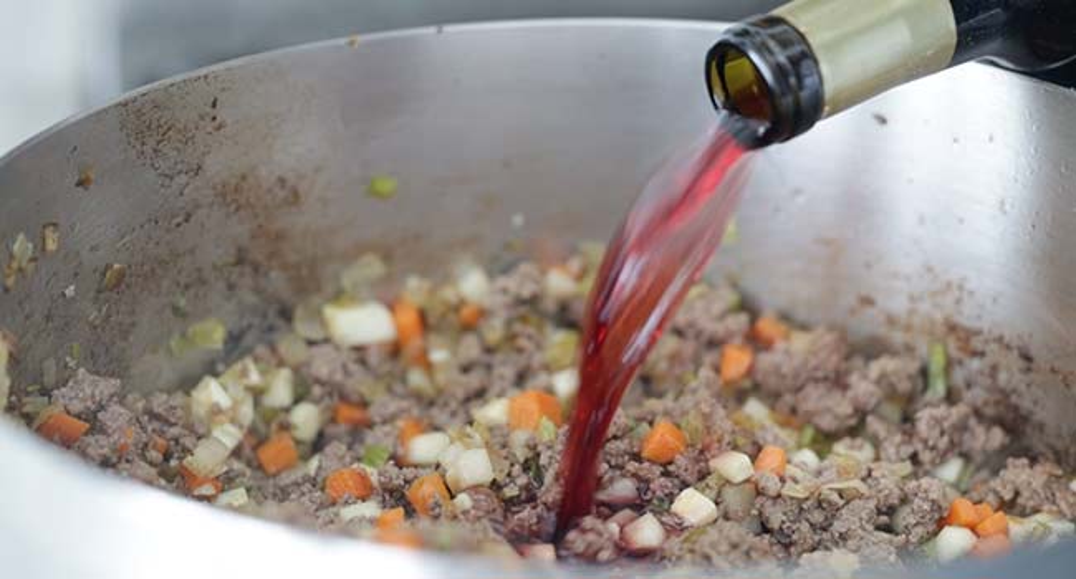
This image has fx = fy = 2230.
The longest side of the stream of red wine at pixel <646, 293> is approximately 11.4 cm.
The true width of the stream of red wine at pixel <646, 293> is 2.2 cm.
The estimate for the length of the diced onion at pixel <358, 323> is 2.1 cm.
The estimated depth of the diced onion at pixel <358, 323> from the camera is 64.3 cm.
